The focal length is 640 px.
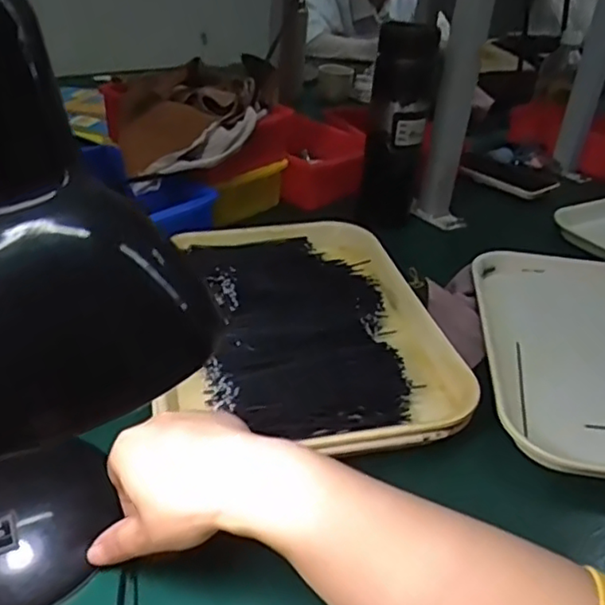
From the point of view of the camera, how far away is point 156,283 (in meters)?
0.203

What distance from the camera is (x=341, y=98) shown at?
49.00 inches

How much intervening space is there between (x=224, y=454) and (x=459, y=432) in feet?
0.646

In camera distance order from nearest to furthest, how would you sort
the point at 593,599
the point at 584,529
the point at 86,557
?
the point at 593,599, the point at 86,557, the point at 584,529

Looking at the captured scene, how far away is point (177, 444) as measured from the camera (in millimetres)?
317

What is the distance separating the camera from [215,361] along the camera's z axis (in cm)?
47.5

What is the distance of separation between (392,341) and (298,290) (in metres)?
0.093

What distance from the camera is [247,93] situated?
65.8 cm

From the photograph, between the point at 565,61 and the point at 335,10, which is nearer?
the point at 565,61

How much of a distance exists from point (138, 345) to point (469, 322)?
41.7cm

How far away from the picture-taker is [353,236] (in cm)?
64.9

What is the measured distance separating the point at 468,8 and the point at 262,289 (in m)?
0.378

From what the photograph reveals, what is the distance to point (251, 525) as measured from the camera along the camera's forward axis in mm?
285

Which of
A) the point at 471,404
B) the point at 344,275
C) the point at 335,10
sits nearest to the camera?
the point at 471,404

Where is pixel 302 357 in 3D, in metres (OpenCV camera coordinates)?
(0.000, 0.042, 0.490)

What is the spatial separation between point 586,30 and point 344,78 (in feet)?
1.462

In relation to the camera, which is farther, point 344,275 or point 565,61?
point 565,61

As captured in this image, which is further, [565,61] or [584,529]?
[565,61]

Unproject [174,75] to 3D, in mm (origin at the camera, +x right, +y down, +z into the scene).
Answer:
(-148, -263, 741)

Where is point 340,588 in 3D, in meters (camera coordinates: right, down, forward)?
(0.016, 0.124, 0.279)

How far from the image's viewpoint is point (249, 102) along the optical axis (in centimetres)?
65.9

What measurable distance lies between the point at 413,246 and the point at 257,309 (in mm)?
320

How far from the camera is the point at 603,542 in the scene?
15.60 inches
